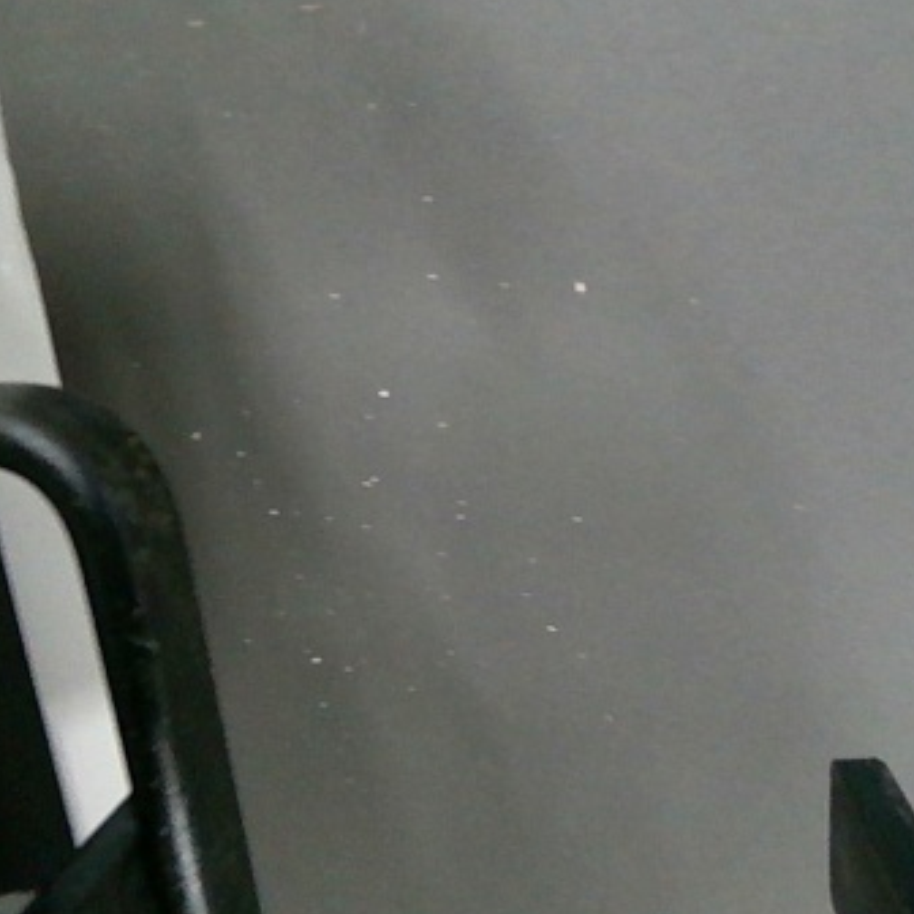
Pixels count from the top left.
Query: From the jaws, how far left or right is the handle at (126, 588)?
A: right: 0.041 metres
B: left: 0.041 metres
Result: B: left: 0.041 metres
Query: Please report the distance between the lens and the handle at (126, 588).
A: 0.116 metres
B: 0.256 metres
Result: A: 0.116 metres
Query: up or down in the cam view to aim at the handle at (126, 588)
A: up
B: down
Result: A: up
